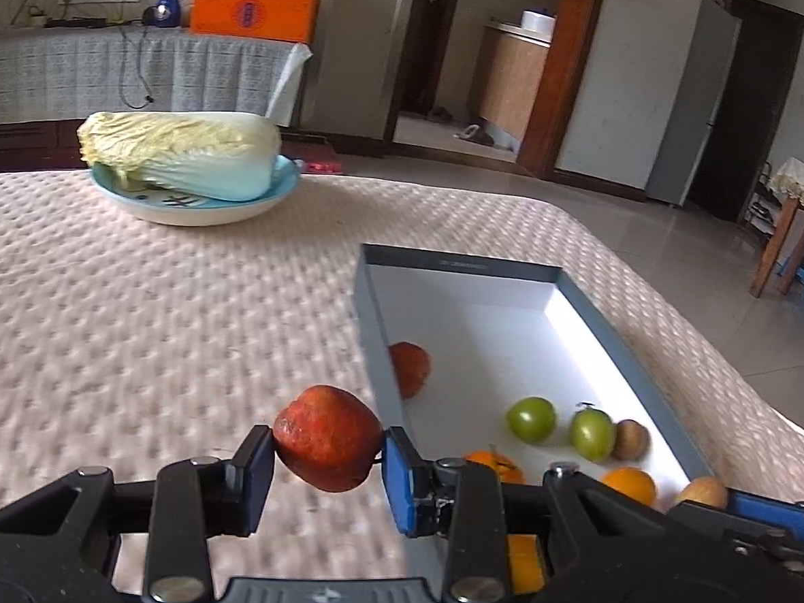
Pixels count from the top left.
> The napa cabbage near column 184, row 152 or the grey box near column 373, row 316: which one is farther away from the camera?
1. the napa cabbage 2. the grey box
1. the napa cabbage
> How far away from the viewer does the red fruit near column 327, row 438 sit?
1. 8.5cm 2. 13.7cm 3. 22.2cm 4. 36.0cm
2. 13.7cm
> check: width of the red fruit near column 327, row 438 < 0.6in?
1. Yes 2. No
2. No
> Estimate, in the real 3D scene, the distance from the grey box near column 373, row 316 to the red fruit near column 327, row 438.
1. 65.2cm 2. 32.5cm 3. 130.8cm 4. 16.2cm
4. 16.2cm
